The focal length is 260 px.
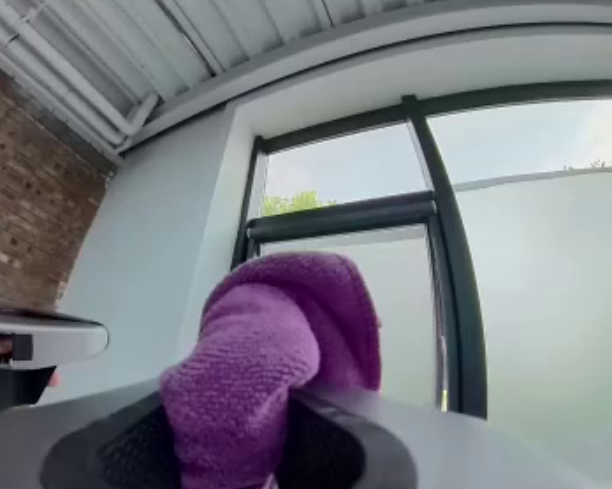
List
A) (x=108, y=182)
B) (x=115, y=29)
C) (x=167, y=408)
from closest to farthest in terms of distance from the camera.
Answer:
(x=167, y=408) < (x=115, y=29) < (x=108, y=182)

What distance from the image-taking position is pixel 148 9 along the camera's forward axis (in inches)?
38.67

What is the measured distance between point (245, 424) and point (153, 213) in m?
1.339

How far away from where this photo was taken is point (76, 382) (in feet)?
2.709

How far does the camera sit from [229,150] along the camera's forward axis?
4.021 ft

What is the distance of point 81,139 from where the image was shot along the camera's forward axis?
1319mm

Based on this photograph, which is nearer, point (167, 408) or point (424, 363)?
point (167, 408)

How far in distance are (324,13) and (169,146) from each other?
3.912 feet

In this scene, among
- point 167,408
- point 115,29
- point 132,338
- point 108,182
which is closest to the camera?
point 167,408

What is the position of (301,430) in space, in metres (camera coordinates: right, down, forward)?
(0.001, 0.058, 0.075)

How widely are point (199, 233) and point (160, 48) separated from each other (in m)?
1.241

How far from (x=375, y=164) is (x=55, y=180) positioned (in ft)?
6.223

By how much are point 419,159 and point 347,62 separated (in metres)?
0.595

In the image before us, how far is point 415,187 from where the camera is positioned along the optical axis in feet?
4.000

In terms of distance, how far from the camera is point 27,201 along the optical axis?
3.191 ft

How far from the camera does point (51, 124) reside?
43.31 inches

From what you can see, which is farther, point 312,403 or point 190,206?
point 190,206

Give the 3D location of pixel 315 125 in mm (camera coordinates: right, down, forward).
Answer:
(78, -698, 1512)

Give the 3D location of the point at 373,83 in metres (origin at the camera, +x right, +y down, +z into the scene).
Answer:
(0.380, -0.813, 1.266)

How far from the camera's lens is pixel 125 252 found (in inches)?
43.73

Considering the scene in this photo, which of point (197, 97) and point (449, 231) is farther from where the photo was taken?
point (197, 97)

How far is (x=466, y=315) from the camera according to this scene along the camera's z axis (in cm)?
81.5

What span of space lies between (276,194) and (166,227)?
632 mm
